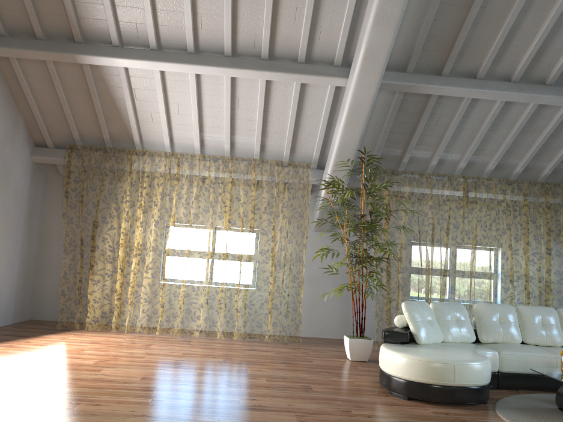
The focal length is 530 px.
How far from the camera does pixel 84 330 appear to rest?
7.27 metres

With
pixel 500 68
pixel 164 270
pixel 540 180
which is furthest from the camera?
pixel 164 270

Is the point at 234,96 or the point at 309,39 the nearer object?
the point at 309,39

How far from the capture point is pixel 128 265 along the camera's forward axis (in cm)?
1550

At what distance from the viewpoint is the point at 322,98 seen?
678cm

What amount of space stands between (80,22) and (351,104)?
3157 mm

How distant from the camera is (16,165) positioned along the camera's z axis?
282 inches

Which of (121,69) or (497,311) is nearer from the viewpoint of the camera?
(497,311)

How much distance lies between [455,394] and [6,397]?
337 cm

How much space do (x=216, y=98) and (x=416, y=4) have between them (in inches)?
106

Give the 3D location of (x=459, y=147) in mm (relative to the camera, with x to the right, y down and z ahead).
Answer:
(2503, -897, 7508)

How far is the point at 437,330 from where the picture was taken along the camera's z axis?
5316mm

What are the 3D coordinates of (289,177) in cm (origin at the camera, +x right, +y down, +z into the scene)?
(21, -89, 1410)

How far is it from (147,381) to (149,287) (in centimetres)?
1122

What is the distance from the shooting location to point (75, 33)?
5.98 m

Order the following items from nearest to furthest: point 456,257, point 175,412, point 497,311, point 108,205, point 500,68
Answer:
point 175,412 → point 497,311 → point 500,68 → point 456,257 → point 108,205

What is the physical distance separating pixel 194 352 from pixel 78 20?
12.9 feet

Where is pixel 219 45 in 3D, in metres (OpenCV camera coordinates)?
(-0.72, -1.91, 6.13)

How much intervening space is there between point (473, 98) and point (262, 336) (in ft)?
29.4

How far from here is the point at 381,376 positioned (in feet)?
15.9

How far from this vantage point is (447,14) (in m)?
5.68

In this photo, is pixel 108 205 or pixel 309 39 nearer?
pixel 309 39

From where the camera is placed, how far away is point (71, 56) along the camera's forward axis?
19.7ft
